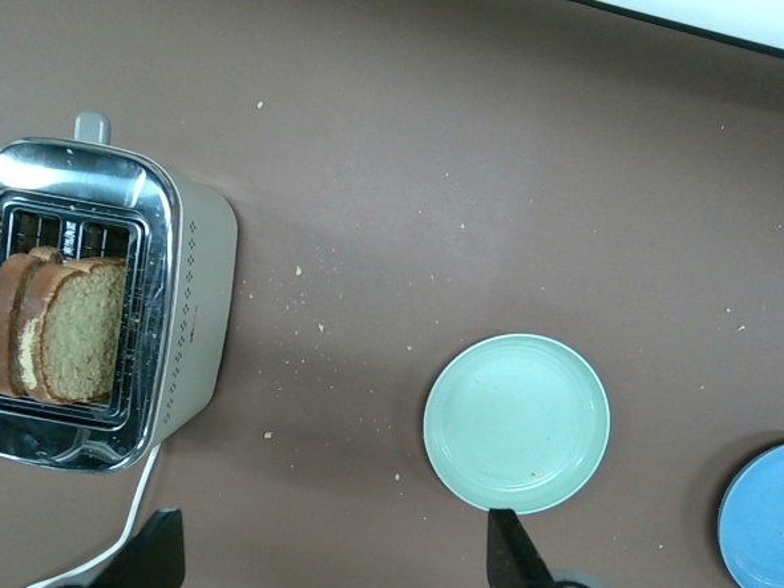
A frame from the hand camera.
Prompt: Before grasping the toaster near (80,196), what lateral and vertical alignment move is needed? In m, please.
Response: 0.199 meters to the left; 0.137 meters up

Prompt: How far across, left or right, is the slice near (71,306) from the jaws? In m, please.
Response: 0.196 meters to the left

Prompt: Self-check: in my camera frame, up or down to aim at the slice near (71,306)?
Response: up

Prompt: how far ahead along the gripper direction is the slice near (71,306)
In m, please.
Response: 0.195 meters

